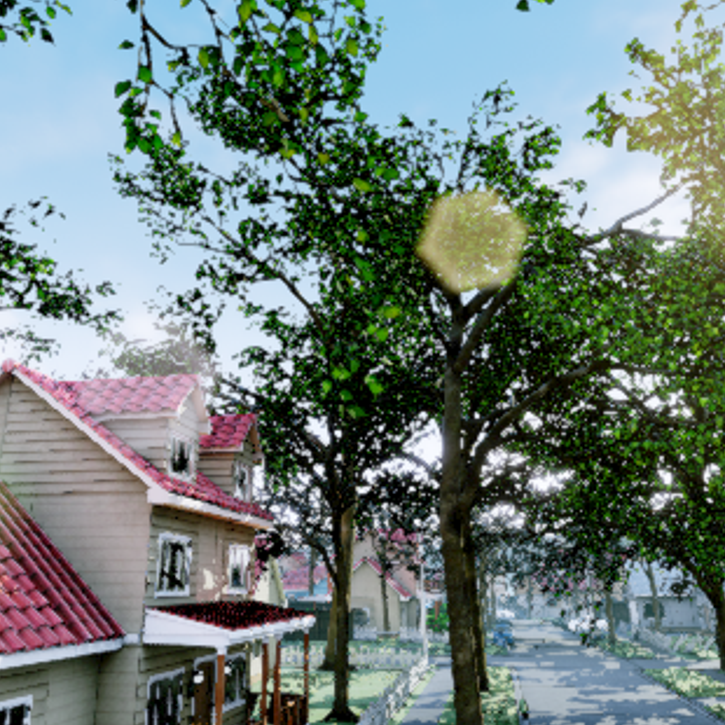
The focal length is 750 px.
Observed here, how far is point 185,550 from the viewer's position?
19.2 m

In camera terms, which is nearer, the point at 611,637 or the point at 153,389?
the point at 153,389

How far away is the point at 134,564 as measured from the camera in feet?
55.5

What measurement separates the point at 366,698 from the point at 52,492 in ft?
63.7

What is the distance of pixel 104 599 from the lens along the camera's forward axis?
16.8 m

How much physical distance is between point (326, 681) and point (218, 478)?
18.6m

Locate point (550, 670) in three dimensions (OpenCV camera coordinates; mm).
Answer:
(10651, 17352, 44816)

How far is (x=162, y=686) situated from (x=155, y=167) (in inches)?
1168

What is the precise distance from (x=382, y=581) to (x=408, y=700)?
33.0 meters

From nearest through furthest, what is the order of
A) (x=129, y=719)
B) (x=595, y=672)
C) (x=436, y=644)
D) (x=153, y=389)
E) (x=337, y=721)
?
1. (x=129, y=719)
2. (x=153, y=389)
3. (x=337, y=721)
4. (x=595, y=672)
5. (x=436, y=644)

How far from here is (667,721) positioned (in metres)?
28.3

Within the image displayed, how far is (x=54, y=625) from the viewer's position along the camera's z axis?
14349mm

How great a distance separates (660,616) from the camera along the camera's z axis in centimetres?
7670

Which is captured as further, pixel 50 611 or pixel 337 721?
pixel 337 721

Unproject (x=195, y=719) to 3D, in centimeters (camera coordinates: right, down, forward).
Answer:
(-423, 886, 1943)

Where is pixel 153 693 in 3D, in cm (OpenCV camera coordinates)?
(-466, 725, 1705)

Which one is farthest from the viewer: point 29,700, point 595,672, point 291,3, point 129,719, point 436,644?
point 436,644

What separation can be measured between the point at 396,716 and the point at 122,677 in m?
14.7

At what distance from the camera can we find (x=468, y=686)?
21.5 metres

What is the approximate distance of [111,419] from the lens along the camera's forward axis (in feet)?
60.0

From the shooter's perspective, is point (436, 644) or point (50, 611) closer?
point (50, 611)

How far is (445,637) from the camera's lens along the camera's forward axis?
203ft

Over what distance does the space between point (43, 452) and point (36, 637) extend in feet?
18.6
